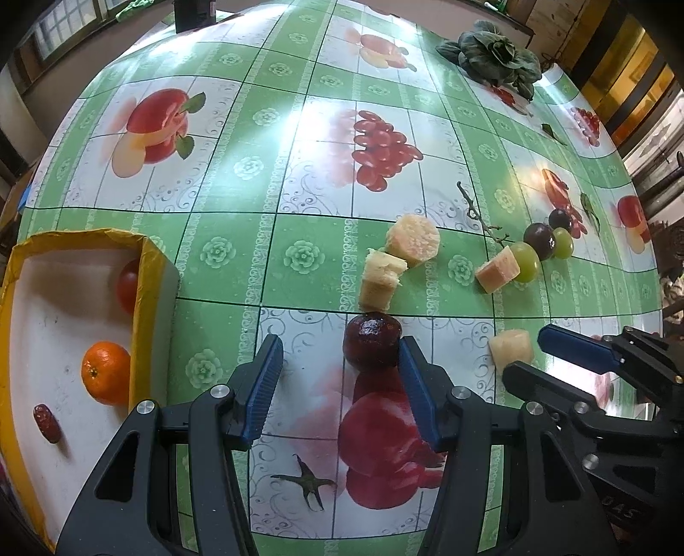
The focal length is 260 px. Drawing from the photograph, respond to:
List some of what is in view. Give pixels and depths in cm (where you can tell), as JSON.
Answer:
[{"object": "glossy red round fruit", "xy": [127, 285], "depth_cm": 10.4}, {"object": "yellow-rimmed tray", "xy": [145, 273], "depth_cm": 9.5}, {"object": "wrinkled dark-red date", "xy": [47, 423]}, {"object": "desk", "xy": [264, 180], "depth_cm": 16.3}]

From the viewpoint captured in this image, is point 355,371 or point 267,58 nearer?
point 355,371

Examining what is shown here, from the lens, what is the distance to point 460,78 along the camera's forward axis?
25.8 centimetres

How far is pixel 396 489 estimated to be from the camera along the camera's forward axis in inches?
4.25

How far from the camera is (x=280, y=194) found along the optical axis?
16.0 cm

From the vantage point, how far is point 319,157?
0.17 metres

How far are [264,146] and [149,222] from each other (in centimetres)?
9.9

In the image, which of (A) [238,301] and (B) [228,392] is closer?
(B) [228,392]

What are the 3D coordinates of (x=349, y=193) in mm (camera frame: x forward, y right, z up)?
(164, 7, 55)

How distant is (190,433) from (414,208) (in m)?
0.17

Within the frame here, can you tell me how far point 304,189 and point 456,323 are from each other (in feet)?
0.41

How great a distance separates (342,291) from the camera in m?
0.14

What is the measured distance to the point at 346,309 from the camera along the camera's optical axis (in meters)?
0.14

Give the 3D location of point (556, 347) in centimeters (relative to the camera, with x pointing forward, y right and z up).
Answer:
(11.4, 13.0, -4.0)

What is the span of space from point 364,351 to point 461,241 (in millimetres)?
100

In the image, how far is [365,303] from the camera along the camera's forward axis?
12.2 cm

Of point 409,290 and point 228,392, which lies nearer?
point 228,392

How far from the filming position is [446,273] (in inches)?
5.99
